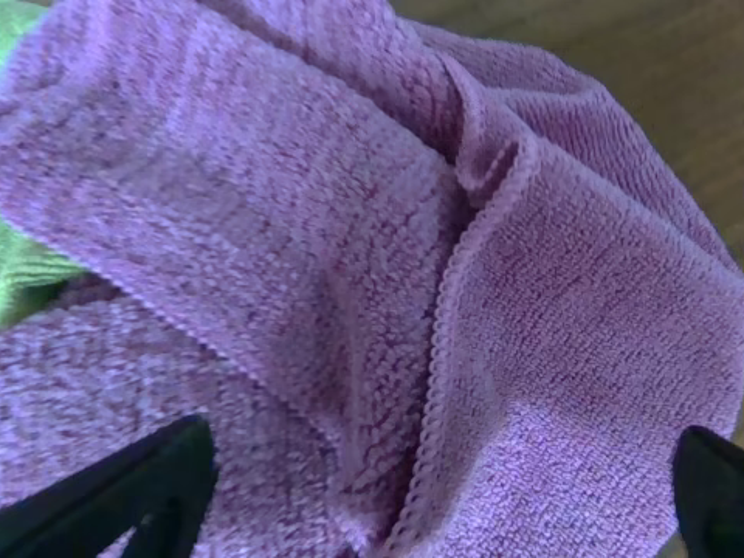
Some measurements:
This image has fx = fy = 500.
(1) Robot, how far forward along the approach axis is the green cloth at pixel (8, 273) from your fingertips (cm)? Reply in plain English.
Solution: Along where the gripper points, the separation between its tips and the green cloth at pixel (8, 273) is 2.9 centimeters.
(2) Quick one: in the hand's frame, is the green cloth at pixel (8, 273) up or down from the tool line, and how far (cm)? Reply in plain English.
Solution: The gripper's vertical error to the green cloth at pixel (8, 273), expressed in its own frame, is 2.6 centimeters up.
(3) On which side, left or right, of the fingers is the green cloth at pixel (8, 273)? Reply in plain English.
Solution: Relative to the gripper, the green cloth at pixel (8, 273) is on the left.
